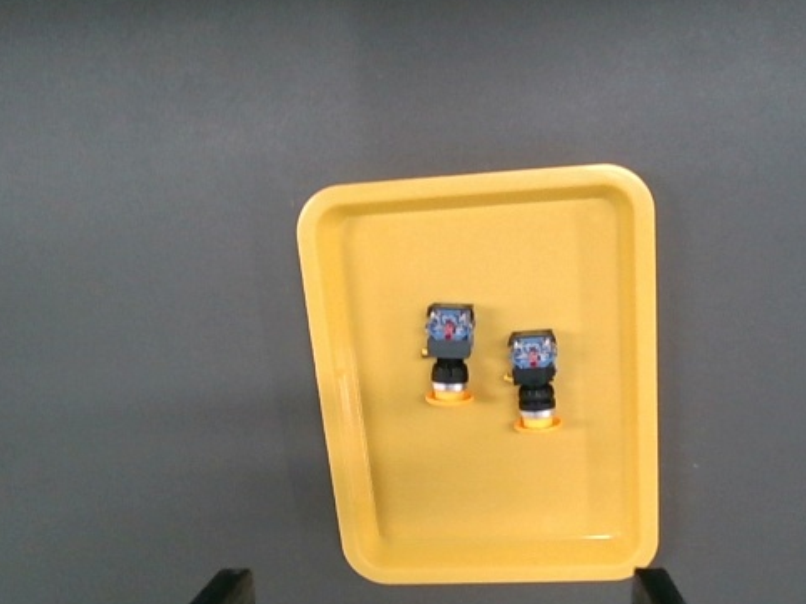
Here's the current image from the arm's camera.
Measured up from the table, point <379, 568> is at three centimetres.
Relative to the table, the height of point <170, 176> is zero centimetres.
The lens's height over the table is fifty-one centimetres.
